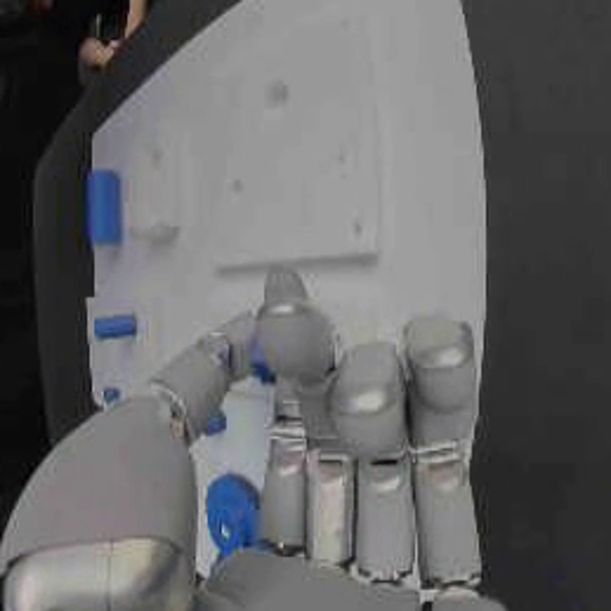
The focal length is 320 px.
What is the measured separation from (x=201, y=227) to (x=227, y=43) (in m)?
0.112

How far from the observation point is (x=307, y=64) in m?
0.166

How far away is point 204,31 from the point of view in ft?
0.714

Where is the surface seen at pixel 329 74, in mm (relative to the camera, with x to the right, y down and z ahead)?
(15, -100, 159)

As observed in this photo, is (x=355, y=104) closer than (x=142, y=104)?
Yes

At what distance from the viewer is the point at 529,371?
12.6 cm

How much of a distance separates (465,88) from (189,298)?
0.673ft

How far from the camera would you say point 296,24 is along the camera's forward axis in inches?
6.69

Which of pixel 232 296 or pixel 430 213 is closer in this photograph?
pixel 430 213

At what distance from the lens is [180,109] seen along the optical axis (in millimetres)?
232

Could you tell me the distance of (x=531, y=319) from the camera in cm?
12.6

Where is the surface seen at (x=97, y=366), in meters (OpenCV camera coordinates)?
(-0.233, 0.050, 0.304)

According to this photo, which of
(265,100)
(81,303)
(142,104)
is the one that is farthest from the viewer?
(81,303)

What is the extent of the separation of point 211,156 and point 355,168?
108 mm

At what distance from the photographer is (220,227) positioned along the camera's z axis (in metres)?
0.203

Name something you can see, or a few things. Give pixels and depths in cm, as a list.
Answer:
- board [388,64]: 15.2 cm

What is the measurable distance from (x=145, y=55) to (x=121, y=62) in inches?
2.50

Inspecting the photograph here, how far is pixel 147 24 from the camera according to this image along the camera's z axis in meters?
0.273
